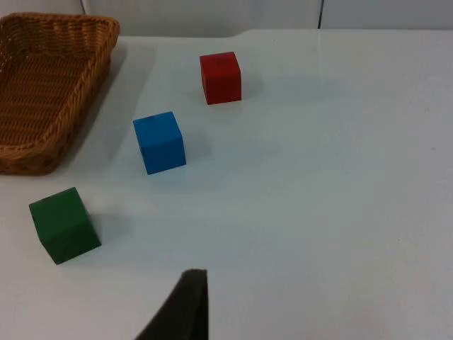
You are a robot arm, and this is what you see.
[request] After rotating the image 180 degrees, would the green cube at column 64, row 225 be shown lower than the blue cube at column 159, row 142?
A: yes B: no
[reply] B
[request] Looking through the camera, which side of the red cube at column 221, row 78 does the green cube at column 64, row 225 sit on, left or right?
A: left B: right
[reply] A
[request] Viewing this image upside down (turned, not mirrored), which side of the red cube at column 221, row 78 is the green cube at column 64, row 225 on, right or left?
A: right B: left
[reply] A
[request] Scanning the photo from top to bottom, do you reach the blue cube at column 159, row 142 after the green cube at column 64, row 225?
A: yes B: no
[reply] B
